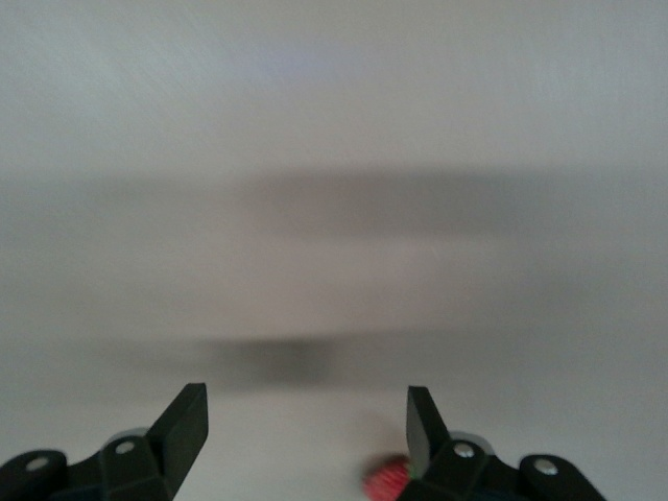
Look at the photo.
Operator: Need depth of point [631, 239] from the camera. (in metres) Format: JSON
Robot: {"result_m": 0.196}
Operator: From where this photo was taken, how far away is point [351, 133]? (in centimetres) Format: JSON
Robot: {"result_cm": 17.3}
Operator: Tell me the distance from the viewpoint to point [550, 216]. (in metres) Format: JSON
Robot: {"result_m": 0.190}
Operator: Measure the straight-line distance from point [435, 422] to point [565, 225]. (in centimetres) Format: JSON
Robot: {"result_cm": 12.3}
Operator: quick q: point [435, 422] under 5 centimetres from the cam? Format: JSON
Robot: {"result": false}
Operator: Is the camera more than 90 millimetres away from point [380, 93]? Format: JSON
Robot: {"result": true}
